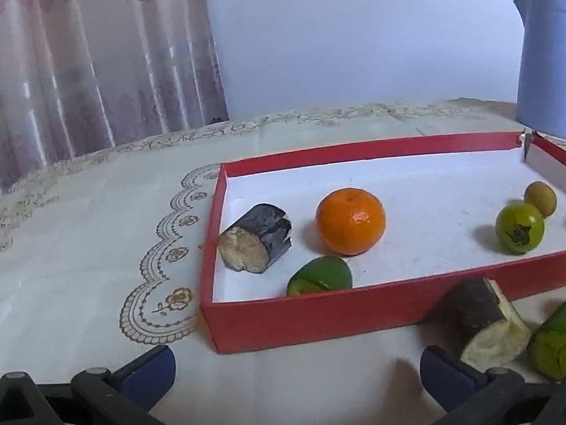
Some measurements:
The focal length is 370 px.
> With the origin at the dark eggplant chunk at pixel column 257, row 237 and x increasing to the right in the image, is the green fruit at pixel column 518, row 226's x coordinate negative or positive?
Positive.
> Moving straight at a fixed speed, which of the blue kettle or the dark eggplant chunk would take the camera fewer seconds to touch?
The dark eggplant chunk.
> Should the photographer's focus distance for the small yellow fruit at pixel column 538, row 194 be set nearer or farther compared with that for the blue kettle?
Nearer.
> Would the horizontal pixel coordinate of the centre be smaller than that of the small yellow fruit at pixel column 538, row 194?
Yes.
> After swapping the positions of the dark eggplant chunk and the blue kettle in an editor, which side of the dark eggplant chunk is the blue kettle on, right or left?
Left.
> To drag a selection box from the center of the blue kettle to the center of the dark eggplant chunk in top-origin pixel coordinates, would the y displacement be positive or negative?
Positive.
